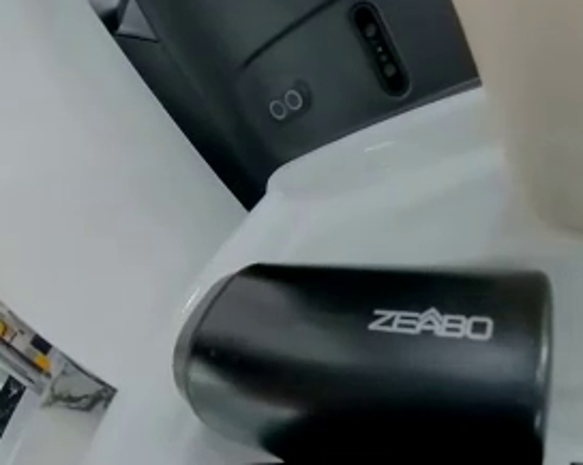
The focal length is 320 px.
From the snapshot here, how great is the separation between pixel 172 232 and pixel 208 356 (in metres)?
0.295

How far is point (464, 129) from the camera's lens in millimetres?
155

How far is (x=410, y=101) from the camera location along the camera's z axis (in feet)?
0.947

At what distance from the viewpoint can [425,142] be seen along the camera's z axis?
174 millimetres

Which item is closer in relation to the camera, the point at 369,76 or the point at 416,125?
the point at 416,125

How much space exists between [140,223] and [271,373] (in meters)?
0.311

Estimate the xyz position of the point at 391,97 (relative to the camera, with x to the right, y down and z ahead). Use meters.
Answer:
(0.085, -0.130, 0.297)

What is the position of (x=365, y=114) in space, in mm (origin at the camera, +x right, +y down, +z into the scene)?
(66, -118, 320)

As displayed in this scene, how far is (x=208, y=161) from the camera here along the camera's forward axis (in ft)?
1.422

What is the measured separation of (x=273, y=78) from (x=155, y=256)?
214 millimetres

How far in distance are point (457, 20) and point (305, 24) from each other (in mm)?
134

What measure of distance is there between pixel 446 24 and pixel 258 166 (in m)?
0.275

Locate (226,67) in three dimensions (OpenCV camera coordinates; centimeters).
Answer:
(-7.9, -17.9, 37.1)

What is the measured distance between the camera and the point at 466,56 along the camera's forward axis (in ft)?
0.791

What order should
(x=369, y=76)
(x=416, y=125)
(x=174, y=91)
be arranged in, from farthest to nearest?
(x=174, y=91), (x=369, y=76), (x=416, y=125)

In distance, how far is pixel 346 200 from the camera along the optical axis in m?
0.216

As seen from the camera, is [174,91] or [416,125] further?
[174,91]

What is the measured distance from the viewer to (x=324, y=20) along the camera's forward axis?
28.4 cm

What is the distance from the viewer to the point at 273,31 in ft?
1.034

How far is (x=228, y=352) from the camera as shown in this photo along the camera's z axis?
98 millimetres

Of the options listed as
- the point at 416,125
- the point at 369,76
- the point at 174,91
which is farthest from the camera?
the point at 174,91

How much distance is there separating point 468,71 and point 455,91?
20 millimetres
